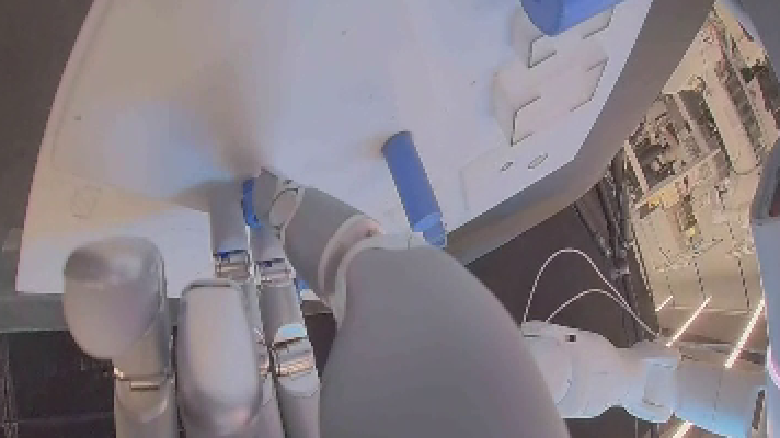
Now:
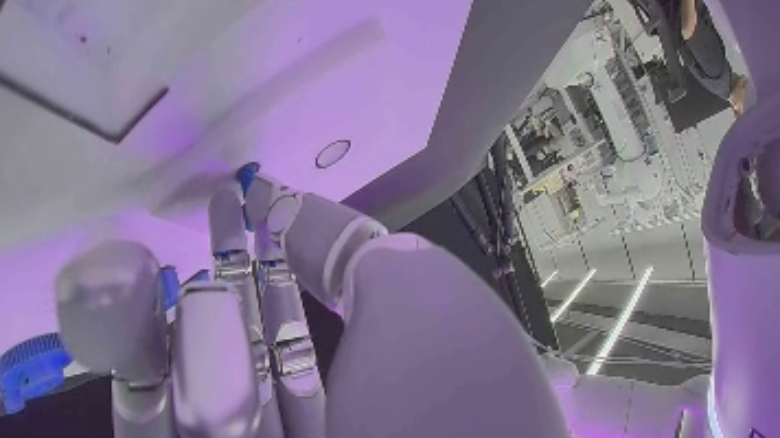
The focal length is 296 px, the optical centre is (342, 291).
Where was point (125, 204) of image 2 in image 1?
[459, 171]
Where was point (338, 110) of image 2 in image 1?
[547, 139]
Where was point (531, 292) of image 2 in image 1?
[646, 306]
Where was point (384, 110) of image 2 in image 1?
[562, 139]
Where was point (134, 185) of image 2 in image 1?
[470, 162]
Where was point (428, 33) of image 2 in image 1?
[591, 103]
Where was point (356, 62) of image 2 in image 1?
[562, 118]
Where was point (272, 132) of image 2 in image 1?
[523, 148]
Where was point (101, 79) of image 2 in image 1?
[525, 125]
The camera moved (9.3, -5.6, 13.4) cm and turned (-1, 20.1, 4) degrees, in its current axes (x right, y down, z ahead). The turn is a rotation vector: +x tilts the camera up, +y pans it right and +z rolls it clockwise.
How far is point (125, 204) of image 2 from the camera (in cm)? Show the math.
Match in image 1: (459, 171)
Lens distortion: too large to triangulate
Estimated depth ≈ 9.8 cm
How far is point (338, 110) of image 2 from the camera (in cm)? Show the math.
Match in image 1: (547, 139)
Lens distortion: too large to triangulate
Estimated depth ≈ 13.0 cm
